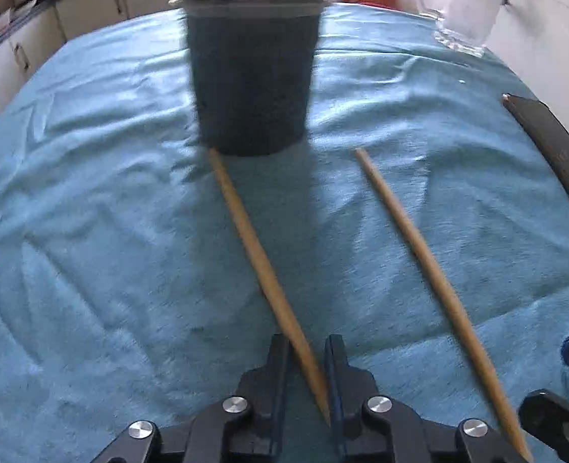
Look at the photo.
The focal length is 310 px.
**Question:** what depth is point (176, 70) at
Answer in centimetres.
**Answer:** 26 cm

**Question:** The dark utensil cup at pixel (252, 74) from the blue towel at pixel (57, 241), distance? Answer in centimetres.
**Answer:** 15 cm

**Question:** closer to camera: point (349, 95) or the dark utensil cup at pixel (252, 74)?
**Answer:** the dark utensil cup at pixel (252, 74)

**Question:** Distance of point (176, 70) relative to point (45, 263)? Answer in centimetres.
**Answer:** 21 cm

